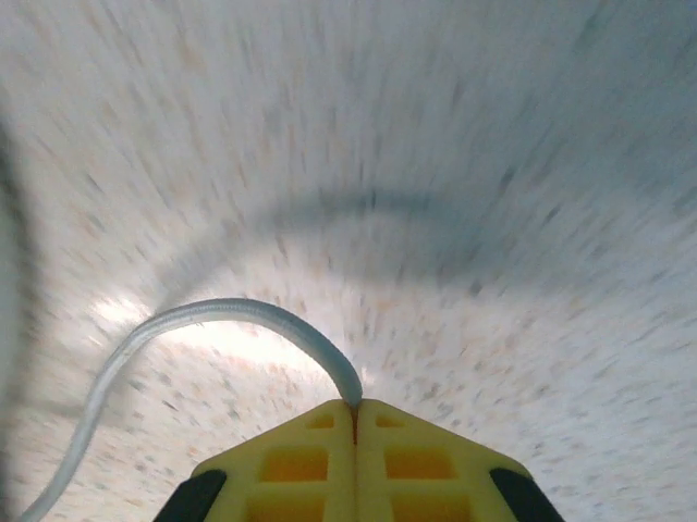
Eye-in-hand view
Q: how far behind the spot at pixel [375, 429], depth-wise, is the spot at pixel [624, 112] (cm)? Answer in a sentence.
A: The distance from the camera to the spot at pixel [624, 112] exceeds that to the spot at pixel [375, 429] by 2.9 centimetres.
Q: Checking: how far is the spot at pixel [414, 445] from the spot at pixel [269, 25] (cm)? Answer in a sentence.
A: Taking depth into account, the spot at pixel [414, 445] and the spot at pixel [269, 25] are 9.8 centimetres apart.
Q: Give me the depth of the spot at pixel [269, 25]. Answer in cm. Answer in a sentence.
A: The spot at pixel [269, 25] is at a depth of 10.1 centimetres.
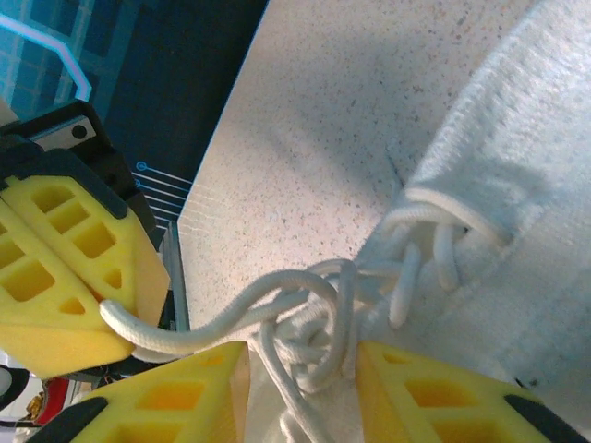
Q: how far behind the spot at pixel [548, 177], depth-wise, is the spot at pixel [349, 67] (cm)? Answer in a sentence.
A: The distance from the camera to the spot at pixel [349, 67] exceeds that to the spot at pixel [548, 177] by 17.5 centimetres.
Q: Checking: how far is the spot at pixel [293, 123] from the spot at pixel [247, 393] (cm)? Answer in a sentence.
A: Taking depth into account, the spot at pixel [293, 123] and the spot at pixel [247, 393] are 28.5 centimetres apart.
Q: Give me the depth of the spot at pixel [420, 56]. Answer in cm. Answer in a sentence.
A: The spot at pixel [420, 56] is at a depth of 20.9 centimetres.
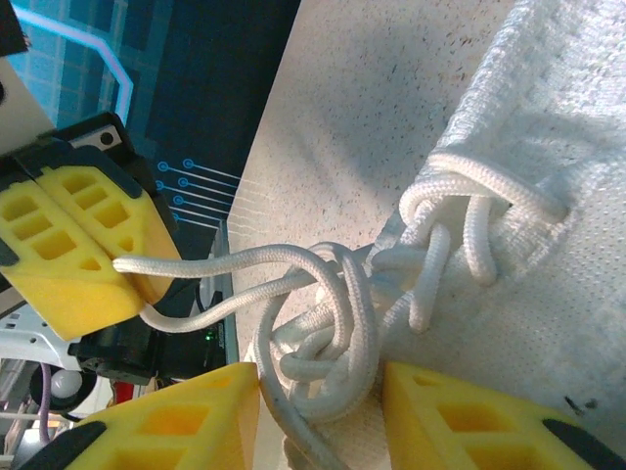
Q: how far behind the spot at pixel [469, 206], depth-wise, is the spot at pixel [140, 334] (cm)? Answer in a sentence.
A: The distance from the camera to the spot at pixel [140, 334] exceeds that to the spot at pixel [469, 206] by 33.2 centimetres.
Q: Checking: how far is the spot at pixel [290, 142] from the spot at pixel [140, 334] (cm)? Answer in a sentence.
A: Taking depth into account, the spot at pixel [290, 142] and the spot at pixel [140, 334] are 26.7 centimetres apart.
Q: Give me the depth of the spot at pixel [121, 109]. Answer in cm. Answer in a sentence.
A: The spot at pixel [121, 109] is at a depth of 61.2 centimetres.
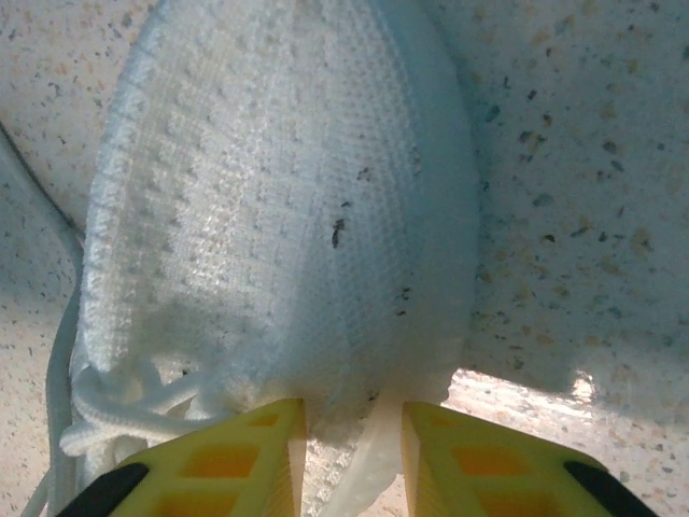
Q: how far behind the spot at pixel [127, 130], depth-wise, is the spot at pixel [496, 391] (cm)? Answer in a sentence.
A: The distance from the camera to the spot at pixel [496, 391] exceeds that to the spot at pixel [127, 130] by 2.4 centimetres.
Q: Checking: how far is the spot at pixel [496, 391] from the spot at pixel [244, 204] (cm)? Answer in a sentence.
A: Taking depth into account, the spot at pixel [496, 391] and the spot at pixel [244, 204] are 7.5 centimetres apart.
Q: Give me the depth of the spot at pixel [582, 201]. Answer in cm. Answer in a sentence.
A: The spot at pixel [582, 201] is at a depth of 8.4 centimetres.
